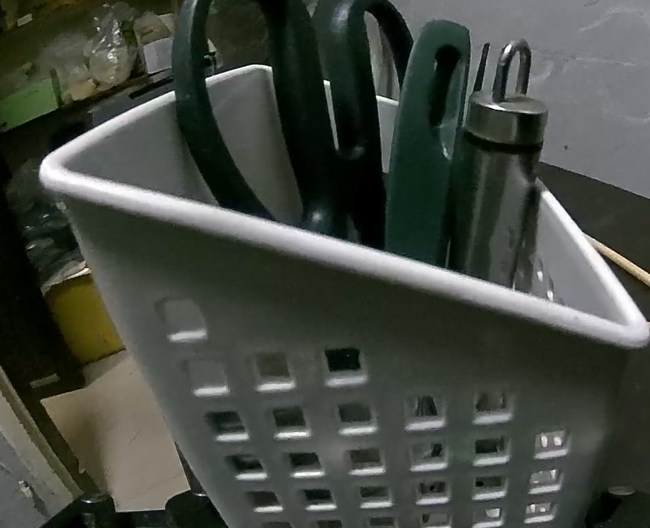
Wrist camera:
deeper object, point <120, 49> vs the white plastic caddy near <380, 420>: Point <120, 49>.
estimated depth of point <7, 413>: 31.8 in.
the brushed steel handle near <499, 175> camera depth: 3.9 in.
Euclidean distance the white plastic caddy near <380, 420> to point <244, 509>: 1.3 in.
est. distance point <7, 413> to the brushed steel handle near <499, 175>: 39.5 in.
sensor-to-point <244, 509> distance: 3.2 in.
